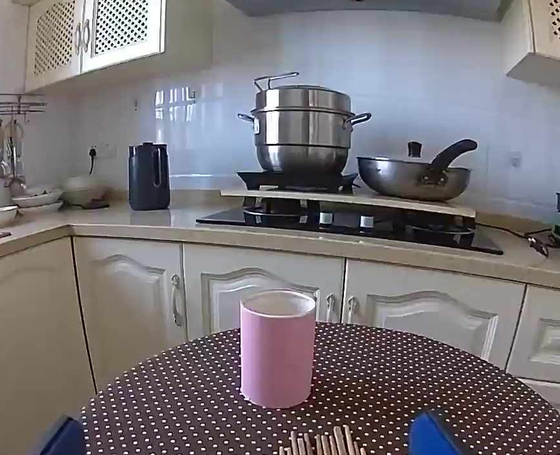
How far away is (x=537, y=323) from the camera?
73.3 centimetres

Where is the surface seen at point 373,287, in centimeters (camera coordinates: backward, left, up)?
(-84.7, -20.6, -12.6)

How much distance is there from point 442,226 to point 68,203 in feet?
4.740

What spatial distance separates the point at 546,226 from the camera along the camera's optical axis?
1.183 meters

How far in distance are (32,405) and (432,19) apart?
1825 millimetres

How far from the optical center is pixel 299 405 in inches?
16.07

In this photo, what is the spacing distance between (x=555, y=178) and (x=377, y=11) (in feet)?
2.769

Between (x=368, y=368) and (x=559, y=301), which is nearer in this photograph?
(x=368, y=368)

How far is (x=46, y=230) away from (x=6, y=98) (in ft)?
2.696

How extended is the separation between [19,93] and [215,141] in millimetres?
909

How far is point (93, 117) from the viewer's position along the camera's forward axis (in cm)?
171.3

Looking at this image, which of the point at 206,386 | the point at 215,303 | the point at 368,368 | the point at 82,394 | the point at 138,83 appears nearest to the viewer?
the point at 206,386

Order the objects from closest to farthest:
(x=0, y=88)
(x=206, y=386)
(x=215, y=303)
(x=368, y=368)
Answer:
(x=206, y=386), (x=368, y=368), (x=215, y=303), (x=0, y=88)

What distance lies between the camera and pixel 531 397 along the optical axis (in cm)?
40.9

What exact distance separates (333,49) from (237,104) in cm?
42.6

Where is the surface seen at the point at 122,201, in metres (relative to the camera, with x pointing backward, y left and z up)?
(-1.659, 0.684, 0.132)

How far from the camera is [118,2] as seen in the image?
4.009 feet

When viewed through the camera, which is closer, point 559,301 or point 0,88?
point 559,301

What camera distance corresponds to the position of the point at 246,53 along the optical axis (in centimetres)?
144.7

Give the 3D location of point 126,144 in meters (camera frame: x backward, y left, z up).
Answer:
(-1.691, 0.679, 0.397)

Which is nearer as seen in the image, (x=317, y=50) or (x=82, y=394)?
(x=82, y=394)

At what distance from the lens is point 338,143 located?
3.570 feet

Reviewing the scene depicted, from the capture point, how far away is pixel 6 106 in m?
1.340
